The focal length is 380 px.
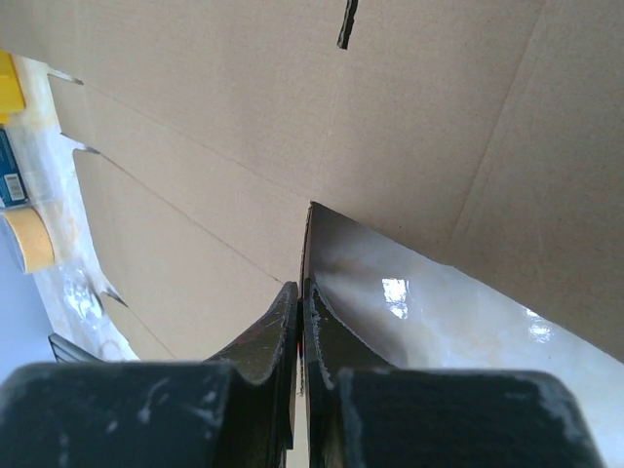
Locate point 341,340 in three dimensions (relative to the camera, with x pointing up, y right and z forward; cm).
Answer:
(-2.4, 0.7, 8.9)

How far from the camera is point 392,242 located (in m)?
0.173

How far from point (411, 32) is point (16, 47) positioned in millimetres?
458

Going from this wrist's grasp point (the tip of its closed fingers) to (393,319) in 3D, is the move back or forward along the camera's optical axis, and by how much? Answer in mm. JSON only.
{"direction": "forward", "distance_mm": 36}

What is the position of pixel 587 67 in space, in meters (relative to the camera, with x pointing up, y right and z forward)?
(0.046, 0.074, 0.102)

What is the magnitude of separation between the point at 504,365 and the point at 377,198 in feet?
0.280

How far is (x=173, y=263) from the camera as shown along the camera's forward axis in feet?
0.990

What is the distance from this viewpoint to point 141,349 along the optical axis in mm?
414

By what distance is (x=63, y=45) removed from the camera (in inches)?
12.53

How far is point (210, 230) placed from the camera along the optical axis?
251 millimetres

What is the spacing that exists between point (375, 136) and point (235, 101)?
0.285ft

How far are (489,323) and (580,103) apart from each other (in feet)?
0.285

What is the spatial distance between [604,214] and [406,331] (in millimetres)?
99

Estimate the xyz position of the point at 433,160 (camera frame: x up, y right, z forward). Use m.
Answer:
(0.028, 0.044, 0.137)

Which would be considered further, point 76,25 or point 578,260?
point 76,25

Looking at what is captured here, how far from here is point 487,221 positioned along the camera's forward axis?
131 millimetres

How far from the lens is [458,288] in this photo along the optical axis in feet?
0.519

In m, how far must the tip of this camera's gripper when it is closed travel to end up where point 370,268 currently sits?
0.049

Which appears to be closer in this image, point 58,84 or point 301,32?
point 301,32

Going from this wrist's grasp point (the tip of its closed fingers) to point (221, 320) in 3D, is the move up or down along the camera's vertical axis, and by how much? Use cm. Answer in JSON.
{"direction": "down", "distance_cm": 4.0}

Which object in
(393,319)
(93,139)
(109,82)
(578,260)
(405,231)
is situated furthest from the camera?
(93,139)

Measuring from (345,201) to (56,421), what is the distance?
0.147 m

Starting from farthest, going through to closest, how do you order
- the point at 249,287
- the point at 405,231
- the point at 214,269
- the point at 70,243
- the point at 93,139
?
the point at 70,243
the point at 93,139
the point at 214,269
the point at 249,287
the point at 405,231

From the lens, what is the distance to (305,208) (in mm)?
187

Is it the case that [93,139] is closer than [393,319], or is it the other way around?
[393,319]

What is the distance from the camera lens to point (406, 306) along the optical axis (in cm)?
17.8

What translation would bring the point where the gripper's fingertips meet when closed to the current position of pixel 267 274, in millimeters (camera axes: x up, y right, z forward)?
(-1, -22, 74)
